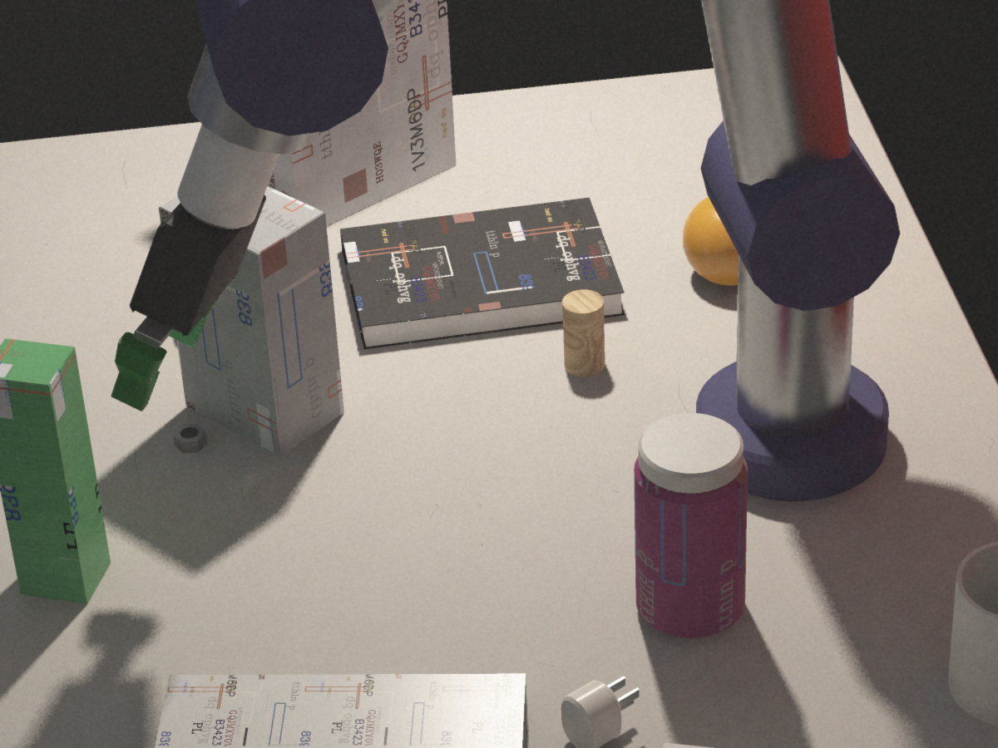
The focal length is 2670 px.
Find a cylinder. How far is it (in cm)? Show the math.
Location: (584, 332)
Endpoints: (582, 290), (585, 375)
Apparent size = sqrt((585 - 582)^2 + (375 - 290)^2) = 85 px
Physical size ≈ 6.1 cm
Distance from the camera = focal length * physical size / apparent size = 2670 * 6.1 / 85 = 191.6 cm
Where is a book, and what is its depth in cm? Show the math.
Location: (476, 272)
Endpoints: (351, 289), (610, 255)
Apparent size = sqrt((610 - 351)^2 + (289 - 255)^2) = 261 px
Physical size ≈ 19.1 cm
Distance from the camera = focal length * physical size / apparent size = 2670 * 19.1 / 261 = 195.4 cm
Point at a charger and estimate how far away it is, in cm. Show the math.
Location: (595, 713)
Endpoints: (565, 731), (638, 689)
Apparent size = sqrt((638 - 565)^2 + (731 - 689)^2) = 84 px
Physical size ≈ 5.0 cm
Distance from the camera = focal length * physical size / apparent size = 2670 * 5.0 / 84 = 158.9 cm
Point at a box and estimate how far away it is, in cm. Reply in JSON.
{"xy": [270, 334], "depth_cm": 174.9}
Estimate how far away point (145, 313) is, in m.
1.578
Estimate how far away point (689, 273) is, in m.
1.964
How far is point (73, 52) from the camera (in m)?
4.127
